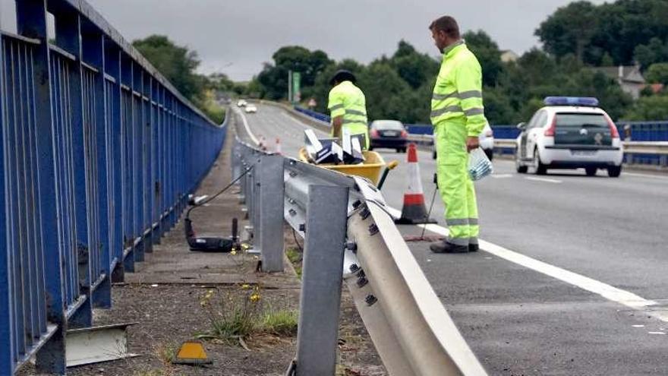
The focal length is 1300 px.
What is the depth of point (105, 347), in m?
5.738
